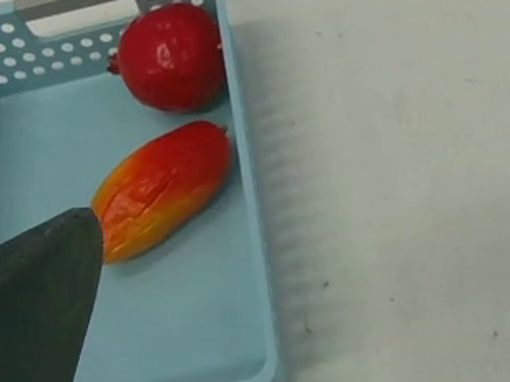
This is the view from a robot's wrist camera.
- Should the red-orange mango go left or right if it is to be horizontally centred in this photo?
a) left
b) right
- b
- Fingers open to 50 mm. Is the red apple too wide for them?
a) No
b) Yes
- b
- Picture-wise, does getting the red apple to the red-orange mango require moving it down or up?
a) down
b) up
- a
